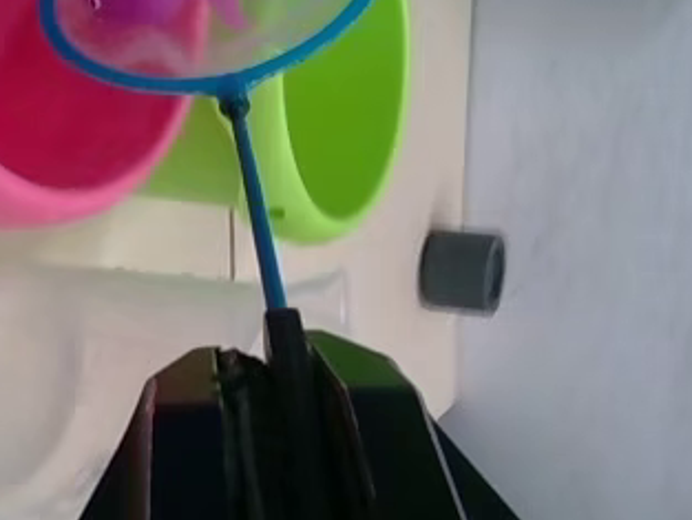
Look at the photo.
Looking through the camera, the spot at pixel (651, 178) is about 700 mm away.
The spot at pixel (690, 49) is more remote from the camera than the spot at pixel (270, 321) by 572 mm.
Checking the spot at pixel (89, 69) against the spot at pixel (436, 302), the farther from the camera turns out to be the spot at pixel (436, 302).
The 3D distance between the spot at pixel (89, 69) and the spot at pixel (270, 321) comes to 76 mm.
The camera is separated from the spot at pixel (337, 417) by 73 mm.
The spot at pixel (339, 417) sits 73 mm from the camera.
